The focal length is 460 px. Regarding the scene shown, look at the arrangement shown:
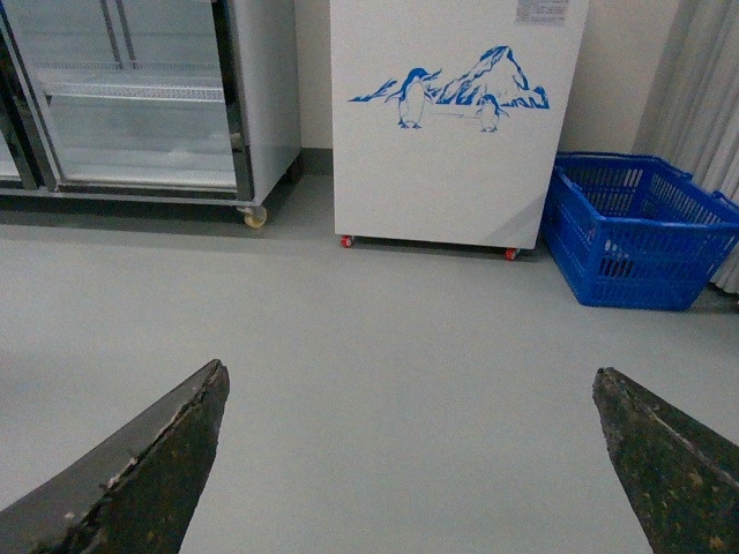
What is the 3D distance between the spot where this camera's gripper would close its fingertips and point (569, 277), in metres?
1.09

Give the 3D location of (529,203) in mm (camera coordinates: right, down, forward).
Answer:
(390, -195, 1122)

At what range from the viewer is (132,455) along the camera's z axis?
2.71 inches

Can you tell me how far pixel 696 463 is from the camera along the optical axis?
72 mm

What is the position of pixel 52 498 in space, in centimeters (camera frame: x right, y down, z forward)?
(-4.3, 2.9, 6.2)

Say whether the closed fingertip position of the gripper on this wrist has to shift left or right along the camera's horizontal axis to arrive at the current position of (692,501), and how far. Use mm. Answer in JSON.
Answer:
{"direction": "right", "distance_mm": 43}

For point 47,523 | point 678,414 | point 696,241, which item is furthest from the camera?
point 696,241

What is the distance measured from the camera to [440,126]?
3.441ft

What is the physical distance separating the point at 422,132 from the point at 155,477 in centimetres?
107.0

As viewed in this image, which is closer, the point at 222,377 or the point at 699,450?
the point at 699,450

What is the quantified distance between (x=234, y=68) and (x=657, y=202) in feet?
3.60

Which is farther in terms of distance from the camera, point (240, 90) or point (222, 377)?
point (240, 90)

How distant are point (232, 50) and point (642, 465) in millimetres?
1086

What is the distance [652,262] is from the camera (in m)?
0.97

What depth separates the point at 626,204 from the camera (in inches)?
50.07

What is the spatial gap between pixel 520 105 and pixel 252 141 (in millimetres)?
620

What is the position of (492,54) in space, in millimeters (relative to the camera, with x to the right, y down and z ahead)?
(261, -485, 971)

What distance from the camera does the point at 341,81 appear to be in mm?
1022

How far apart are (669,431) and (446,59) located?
1045 mm

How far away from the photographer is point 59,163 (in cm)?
111.7

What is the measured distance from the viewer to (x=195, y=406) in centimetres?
8.2

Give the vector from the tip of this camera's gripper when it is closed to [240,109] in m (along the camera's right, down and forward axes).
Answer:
(-0.298, -0.413, 0.929)

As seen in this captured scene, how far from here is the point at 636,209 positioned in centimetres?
126.3

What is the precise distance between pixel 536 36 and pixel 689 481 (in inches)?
42.13

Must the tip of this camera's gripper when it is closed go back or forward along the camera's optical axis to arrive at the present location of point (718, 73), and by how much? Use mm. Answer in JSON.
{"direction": "forward", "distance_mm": 915}

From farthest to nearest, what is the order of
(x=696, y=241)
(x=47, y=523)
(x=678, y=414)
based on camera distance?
1. (x=696, y=241)
2. (x=678, y=414)
3. (x=47, y=523)

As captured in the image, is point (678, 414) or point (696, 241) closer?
point (678, 414)
